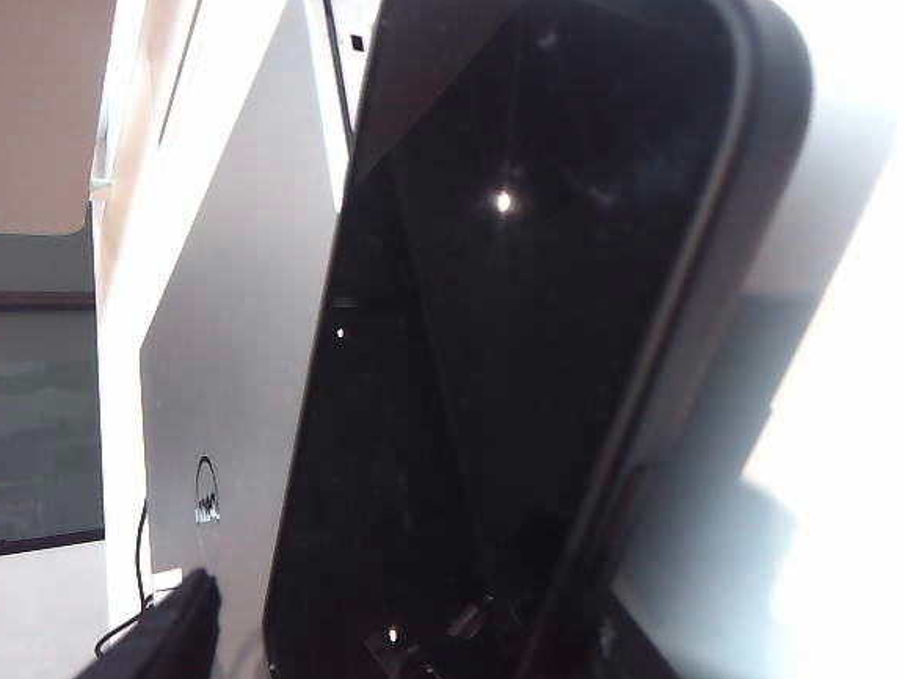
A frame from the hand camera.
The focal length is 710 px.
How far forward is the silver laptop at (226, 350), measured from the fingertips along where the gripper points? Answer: Along the tool axis, the silver laptop at (226, 350) sits beyond the tool tip by 14.1 cm.
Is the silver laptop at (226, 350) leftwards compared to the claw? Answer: yes
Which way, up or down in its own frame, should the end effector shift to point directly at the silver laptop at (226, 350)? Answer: For pointing at the silver laptop at (226, 350), the required vertical shift in the tool frame is down.
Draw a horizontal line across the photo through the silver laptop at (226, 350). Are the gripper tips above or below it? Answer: The gripper tips appear below the silver laptop at (226, 350) in the photo.
